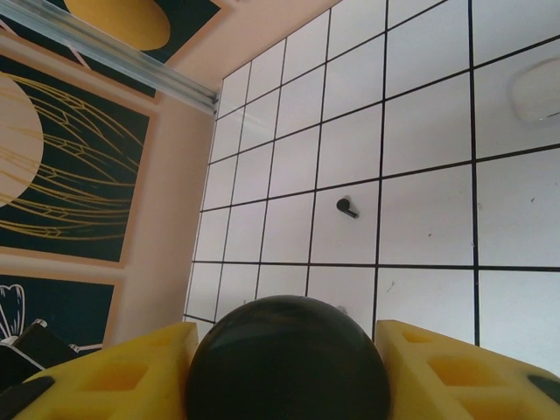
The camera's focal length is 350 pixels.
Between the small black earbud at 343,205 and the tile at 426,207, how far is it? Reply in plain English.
Straight-line distance, the tile at 426,207 to the small black earbud at 343,205: 0.100 metres.
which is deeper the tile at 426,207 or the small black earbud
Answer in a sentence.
Comparing the tile at 426,207 with the small black earbud, the object at greater depth is the small black earbud.
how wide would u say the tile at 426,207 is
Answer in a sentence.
The tile at 426,207 has a width of 0.091 metres.
